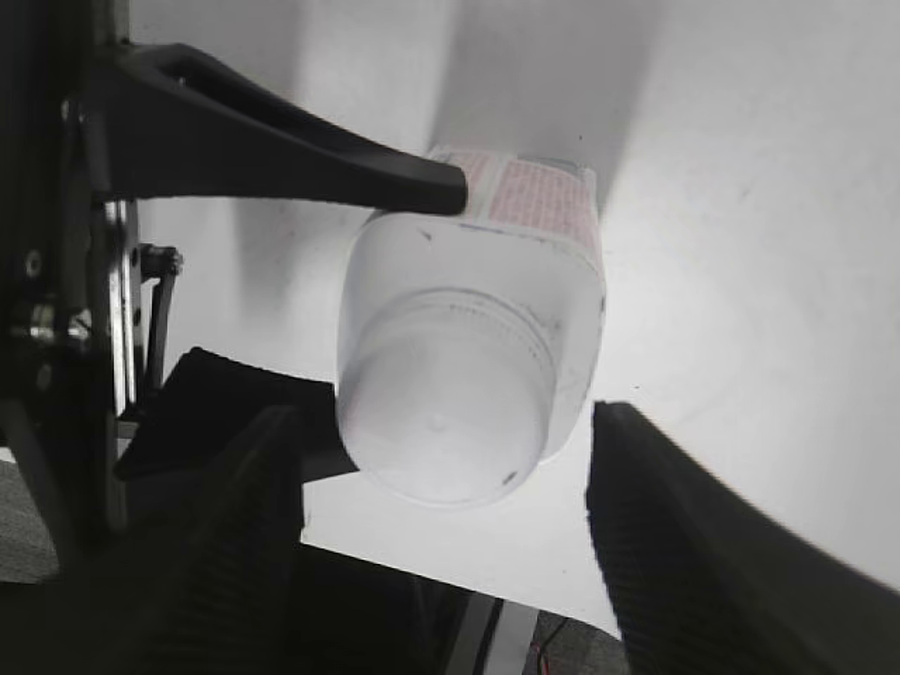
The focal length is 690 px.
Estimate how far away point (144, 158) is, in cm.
12.3
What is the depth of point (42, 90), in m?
0.123
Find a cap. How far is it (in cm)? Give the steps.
Pixel: (443, 423)
Endpoints: (431, 505), (459, 292)
Span in pixels = √((459 - 431)² + (505 - 292)²) = 215 px
True span ≈ 4.0 cm
Depth = focal length × true span / span in pixels = 690 × 4.0 / 215 = 12.8 cm
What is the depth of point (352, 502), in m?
0.297
